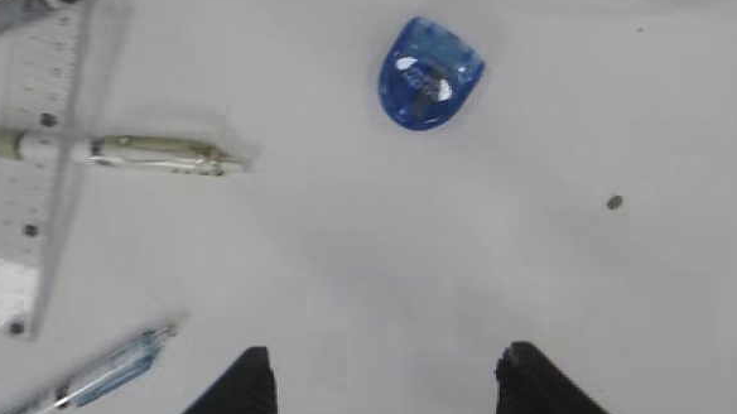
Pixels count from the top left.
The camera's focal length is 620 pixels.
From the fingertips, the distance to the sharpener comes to 6.0 inches.
